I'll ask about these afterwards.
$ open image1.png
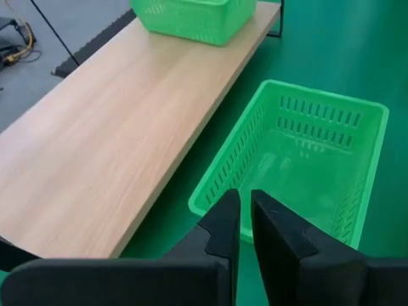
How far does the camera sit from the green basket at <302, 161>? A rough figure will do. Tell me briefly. Roughly 274 millimeters.
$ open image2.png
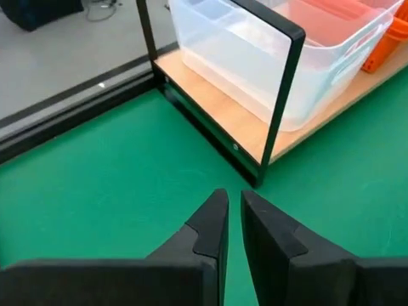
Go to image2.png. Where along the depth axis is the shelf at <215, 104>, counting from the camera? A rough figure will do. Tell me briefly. The depth is 309 millimeters.
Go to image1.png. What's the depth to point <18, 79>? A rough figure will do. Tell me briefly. The depth is 2225 millimeters.
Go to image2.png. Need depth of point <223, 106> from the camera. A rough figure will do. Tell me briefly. Point <223, 106> sits about 307 millimeters away.
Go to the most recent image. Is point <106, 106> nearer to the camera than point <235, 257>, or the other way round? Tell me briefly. Looks like point <235, 257>.
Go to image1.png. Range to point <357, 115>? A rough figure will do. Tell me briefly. The camera is 240 millimeters from point <357, 115>.
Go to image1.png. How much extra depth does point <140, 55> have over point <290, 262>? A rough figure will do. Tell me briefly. Approximately 283 millimeters.
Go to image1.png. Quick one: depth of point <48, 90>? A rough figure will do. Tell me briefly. It's roughly 2062 millimeters from the lens.
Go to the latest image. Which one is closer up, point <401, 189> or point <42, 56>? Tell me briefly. Point <401, 189>, I think.
